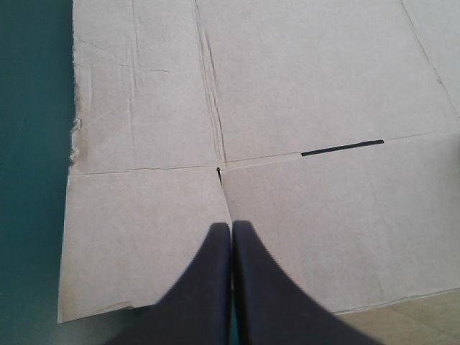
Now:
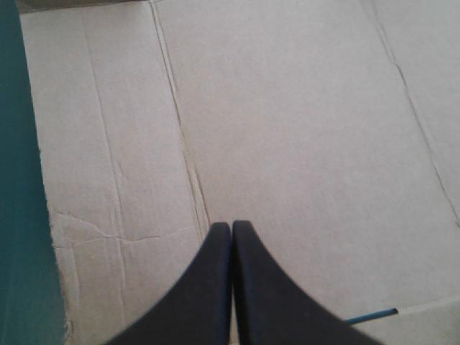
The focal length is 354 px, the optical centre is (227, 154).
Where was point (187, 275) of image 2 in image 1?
on the gripper
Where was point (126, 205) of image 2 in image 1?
[142, 44]
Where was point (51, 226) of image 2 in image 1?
[74, 49]
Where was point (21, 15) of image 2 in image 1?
out of view
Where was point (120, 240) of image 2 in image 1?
[133, 68]
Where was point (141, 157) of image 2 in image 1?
[159, 14]
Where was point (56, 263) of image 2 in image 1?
[73, 78]
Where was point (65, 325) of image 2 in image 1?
[74, 121]
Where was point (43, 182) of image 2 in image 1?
[72, 21]
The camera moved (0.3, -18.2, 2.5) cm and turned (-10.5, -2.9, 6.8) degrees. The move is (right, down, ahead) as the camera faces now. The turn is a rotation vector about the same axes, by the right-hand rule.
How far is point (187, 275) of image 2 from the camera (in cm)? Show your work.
Match in image 1: it moves with the camera, so can't triangulate
Depth ≈ 8.4 cm
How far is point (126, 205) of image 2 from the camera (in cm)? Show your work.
Match in image 1: (142, 44)
Lens distortion: small
With the camera's turn undone = (142, 44) rotated by (10.5, 2.9, -6.8) degrees = (138, -19)
Disparity in y = -19 − 205 = -224 px
Pixels from centre = -19 − 154 = -173 px
Depth = (focal length × move down − pixels from centre × move ahead) / disparity = (354 × (-18.2) − (-173) × 2.5) / (-224) = (-6442.8 − (-432.5)) / (-224) = -6010.3 / (-224) = 26.8 cm
